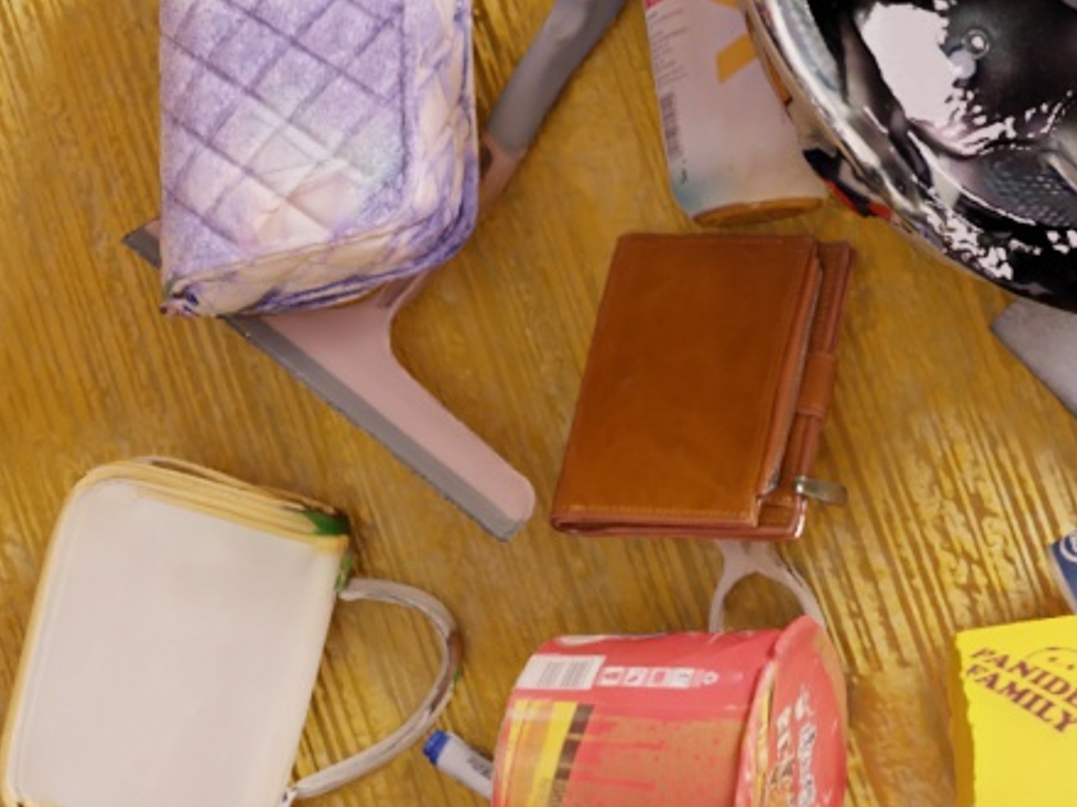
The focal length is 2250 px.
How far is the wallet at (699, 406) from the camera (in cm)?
89.2
